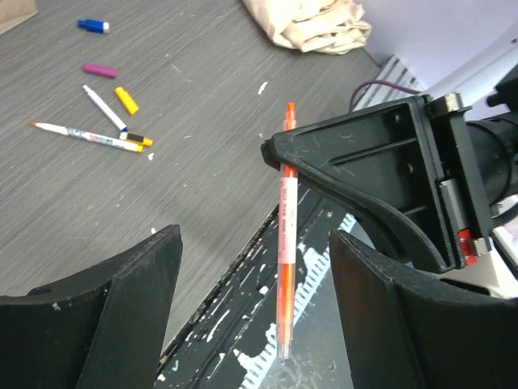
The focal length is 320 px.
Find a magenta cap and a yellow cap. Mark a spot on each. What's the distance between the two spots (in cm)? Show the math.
Magenta cap: pixel (91, 68), depth ~ 43.7 cm
Yellow cap: pixel (123, 95), depth ~ 44.7 cm
Gap in the image plane ~ 5.4 cm
Depth gap = 44.7 - 43.7 = 1.0 cm
Distance = sqrt(gap in the image plane**2 + depth gap**2) = sqrt(5.4**2 + 1.0**2) = 5.5 cm
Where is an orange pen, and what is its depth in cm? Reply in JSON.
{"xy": [288, 203], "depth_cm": 18.0}
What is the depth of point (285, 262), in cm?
17.7
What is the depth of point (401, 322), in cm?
7.5
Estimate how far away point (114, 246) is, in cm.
40.9
